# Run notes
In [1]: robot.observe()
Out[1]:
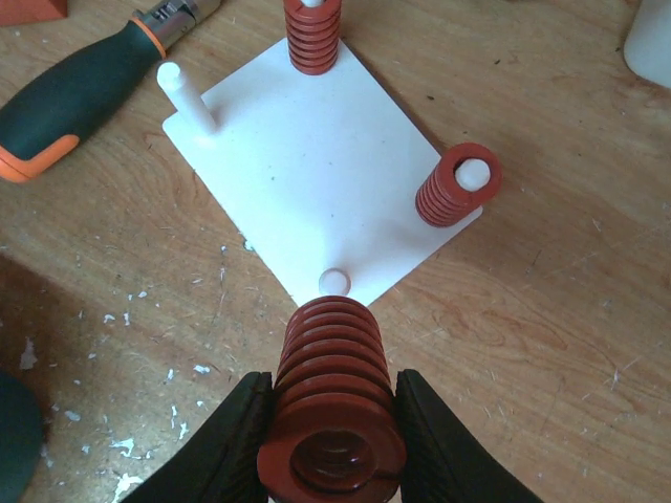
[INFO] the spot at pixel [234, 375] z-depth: 235 millimeters
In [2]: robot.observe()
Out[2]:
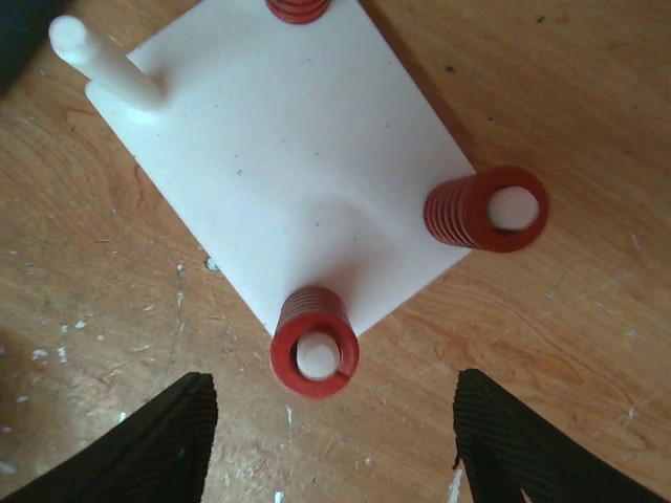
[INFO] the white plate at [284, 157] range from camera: 180 millimeters
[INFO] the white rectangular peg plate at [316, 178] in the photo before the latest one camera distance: 237 millimeters
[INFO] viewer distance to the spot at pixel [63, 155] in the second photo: 187 millimeters
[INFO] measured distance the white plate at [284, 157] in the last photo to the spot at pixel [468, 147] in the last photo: 92 millimeters
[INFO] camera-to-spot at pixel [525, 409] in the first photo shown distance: 236 millimeters
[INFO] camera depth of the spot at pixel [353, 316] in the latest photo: 186 millimeters
